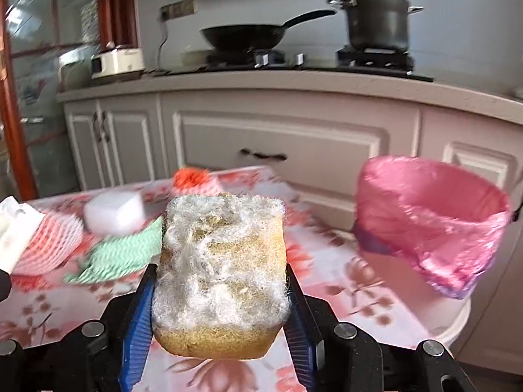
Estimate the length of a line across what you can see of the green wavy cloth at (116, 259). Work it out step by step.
Actual span ≈ 4.7 cm
Opposite edges: (108, 237), (123, 276)
Span in the image = √((123 − 108)² + (276 − 237)²) = 42 px
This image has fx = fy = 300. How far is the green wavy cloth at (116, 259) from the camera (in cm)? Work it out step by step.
Depth = focal length × actual span / span in the image = 300 × 4.7 / 42 = 33.6 cm
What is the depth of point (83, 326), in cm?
7.8
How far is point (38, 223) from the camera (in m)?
0.154
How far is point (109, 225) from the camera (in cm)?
40.9
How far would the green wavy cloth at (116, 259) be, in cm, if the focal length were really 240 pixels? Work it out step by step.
Depth = focal length × actual span / span in the image = 240 × 4.7 / 42 = 26.9 cm
